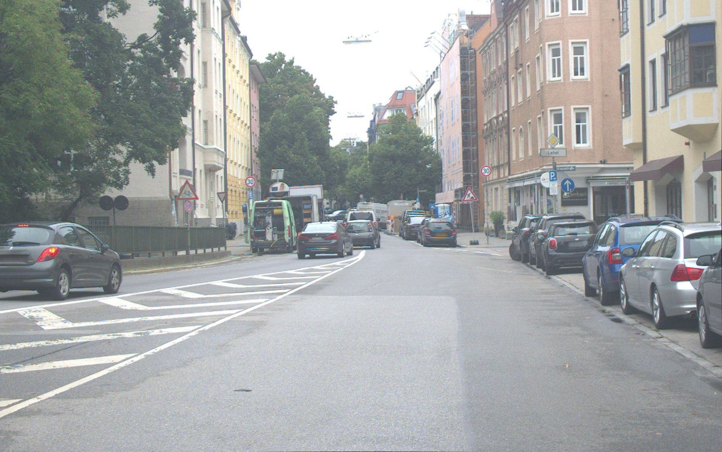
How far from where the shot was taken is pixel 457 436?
9.08 metres

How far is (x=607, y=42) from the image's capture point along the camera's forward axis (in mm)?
65737

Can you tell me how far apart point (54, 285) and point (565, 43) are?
47.1m

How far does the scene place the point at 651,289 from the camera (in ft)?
60.6

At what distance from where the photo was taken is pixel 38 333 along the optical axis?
16.9 meters

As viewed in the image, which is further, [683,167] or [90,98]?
[683,167]

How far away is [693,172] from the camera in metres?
43.1

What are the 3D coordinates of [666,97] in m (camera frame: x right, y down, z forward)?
(11.36, -4.54, 47.49)

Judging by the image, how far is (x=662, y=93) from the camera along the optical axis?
47.7 metres

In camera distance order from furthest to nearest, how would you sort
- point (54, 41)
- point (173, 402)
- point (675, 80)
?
1. point (675, 80)
2. point (54, 41)
3. point (173, 402)

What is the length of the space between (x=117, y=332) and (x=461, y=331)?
4.61m

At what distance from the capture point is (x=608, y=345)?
15.6 metres

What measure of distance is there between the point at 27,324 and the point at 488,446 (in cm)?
1126

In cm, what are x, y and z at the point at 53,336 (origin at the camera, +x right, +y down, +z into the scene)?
(-392, 146, 1653)

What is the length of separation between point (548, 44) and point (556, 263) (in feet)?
124

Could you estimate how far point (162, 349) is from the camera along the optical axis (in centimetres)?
1480

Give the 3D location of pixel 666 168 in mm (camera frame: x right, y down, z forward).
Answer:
(10555, -1813, 44135)

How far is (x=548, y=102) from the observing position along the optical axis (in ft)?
238

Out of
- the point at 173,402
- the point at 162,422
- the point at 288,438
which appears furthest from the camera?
the point at 173,402

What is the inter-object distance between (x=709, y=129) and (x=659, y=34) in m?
9.93

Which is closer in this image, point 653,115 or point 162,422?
point 162,422

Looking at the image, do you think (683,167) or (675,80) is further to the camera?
(675,80)

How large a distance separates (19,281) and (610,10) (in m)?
48.3
